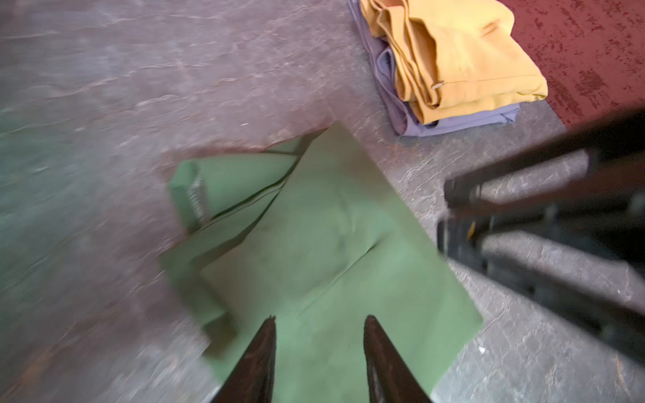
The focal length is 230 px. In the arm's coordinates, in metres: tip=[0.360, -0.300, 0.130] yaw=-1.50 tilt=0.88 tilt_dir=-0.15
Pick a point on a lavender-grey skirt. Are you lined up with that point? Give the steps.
Lavender-grey skirt: at (471, 120)
Spot straight below the gripper: (290, 314)
Gap right in the image ~ 0.239 m
Gap up in the image ~ 0.224 m
Image right, in the arm's axes = (cos(yaw), sin(yaw)) = (cos(-1.50), sin(-1.50)) = (0.071, -0.997)
Image up, in the arm's axes = (-sin(yaw), cos(yaw)) = (0.997, 0.071)
Move = gap right * image right + gap up * image up = 0.239 * (0.071, -0.997) + 0.224 * (0.997, 0.071) = (0.240, -0.222) m
New position = tip + move = (0.360, -0.300) + (0.240, -0.222) = (0.600, -0.522) m
Length of the move = sqrt(0.240**2 + (-0.222)**2) = 0.327 m
Lined up (within 0.02 m)? 0.327 >= 0.02, so no
